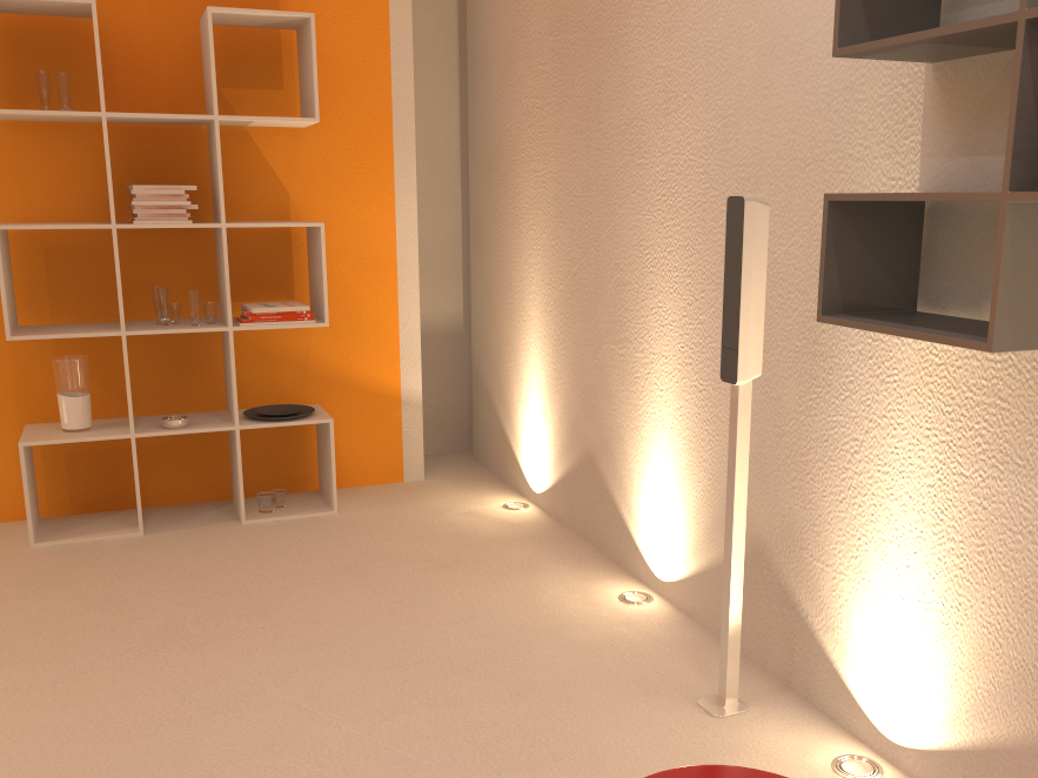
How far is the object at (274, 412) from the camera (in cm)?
440.0
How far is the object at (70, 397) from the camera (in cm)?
409.5
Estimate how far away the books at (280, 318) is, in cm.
426.8
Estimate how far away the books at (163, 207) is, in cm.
406.7
